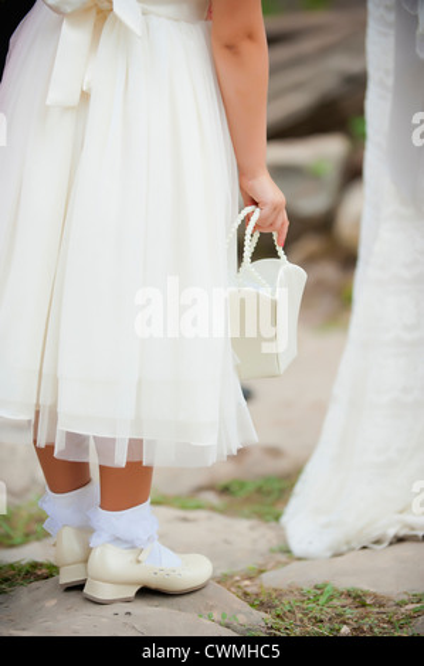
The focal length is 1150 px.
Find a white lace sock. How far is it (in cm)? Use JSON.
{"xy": [131, 532], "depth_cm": 158.3}
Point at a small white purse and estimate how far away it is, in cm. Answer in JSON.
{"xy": [264, 308], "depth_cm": 151.9}
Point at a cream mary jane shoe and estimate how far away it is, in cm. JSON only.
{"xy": [139, 574], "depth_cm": 160.4}
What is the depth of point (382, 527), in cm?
194.6
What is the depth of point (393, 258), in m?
2.06
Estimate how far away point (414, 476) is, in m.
1.99
